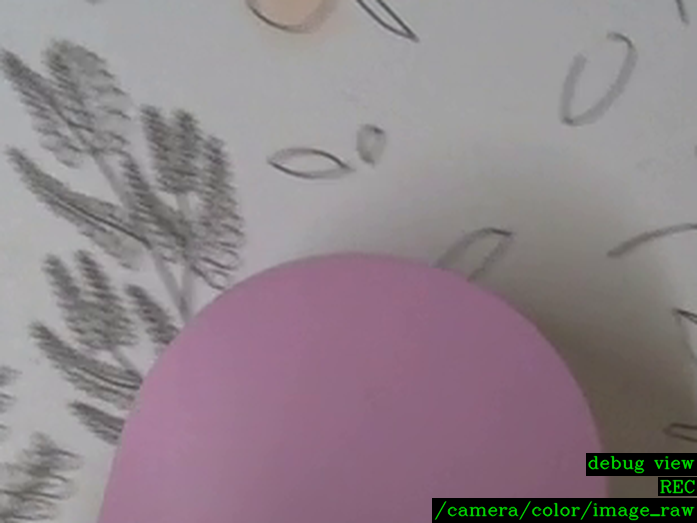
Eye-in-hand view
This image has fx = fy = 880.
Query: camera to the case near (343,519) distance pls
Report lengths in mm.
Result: 65 millimeters
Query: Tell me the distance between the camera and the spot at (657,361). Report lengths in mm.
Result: 96 millimeters
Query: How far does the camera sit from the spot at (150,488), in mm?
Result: 66 millimeters
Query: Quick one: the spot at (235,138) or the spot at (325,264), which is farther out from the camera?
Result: The spot at (235,138)
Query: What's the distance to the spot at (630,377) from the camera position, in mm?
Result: 96 millimeters
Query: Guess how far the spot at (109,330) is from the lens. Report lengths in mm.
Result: 93 millimeters
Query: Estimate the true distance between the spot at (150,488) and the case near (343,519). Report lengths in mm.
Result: 15 millimeters
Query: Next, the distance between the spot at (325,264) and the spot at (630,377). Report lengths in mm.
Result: 43 millimeters
